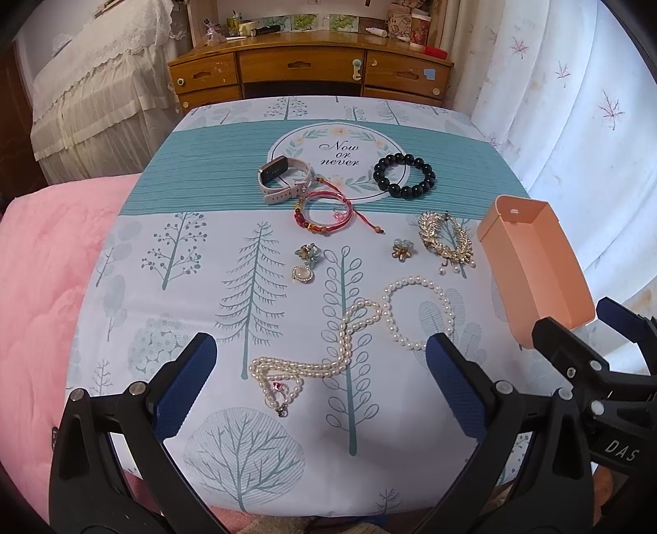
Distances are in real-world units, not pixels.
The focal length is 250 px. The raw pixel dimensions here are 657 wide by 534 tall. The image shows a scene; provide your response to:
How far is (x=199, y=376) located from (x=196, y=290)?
160mm

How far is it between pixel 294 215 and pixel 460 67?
93.8 cm

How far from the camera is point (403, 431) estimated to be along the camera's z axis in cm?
16.1

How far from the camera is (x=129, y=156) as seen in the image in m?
1.008

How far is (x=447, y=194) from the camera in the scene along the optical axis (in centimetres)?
30.7

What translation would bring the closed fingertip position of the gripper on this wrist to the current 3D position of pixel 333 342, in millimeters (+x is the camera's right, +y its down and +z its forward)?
(10, 36, 73)

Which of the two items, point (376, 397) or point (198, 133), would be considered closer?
point (376, 397)

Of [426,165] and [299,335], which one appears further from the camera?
[426,165]

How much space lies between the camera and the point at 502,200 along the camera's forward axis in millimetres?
245

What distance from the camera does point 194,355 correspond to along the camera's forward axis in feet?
0.280

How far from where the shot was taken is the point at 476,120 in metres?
0.595

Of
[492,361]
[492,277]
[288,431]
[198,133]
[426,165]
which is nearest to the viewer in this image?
[288,431]

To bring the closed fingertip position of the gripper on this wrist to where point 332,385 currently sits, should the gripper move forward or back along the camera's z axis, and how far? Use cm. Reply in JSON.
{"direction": "forward", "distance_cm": 5.4}

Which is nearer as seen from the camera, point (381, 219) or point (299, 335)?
point (299, 335)

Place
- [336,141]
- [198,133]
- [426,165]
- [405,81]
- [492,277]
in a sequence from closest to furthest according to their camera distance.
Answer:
[492,277]
[426,165]
[336,141]
[198,133]
[405,81]

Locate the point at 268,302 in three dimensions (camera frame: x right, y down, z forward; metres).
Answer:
(-0.048, 0.039, 0.223)

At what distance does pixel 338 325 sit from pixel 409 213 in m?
0.160

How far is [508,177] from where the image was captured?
13.57 inches

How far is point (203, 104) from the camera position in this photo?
2.965 ft

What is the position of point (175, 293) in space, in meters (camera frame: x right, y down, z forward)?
(-0.149, 0.035, 0.224)

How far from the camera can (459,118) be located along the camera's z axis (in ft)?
1.520

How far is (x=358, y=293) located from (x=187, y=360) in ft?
0.560

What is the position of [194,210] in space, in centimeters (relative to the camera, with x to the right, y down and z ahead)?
(-16.1, -6.0, 28.5)

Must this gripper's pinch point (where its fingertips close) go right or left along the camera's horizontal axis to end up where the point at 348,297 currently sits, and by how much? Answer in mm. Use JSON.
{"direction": "right", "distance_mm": 25}

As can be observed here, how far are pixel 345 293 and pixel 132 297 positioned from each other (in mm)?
232

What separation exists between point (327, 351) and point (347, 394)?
4.0 centimetres

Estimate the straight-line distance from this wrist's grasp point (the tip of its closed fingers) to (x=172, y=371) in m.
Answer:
0.079
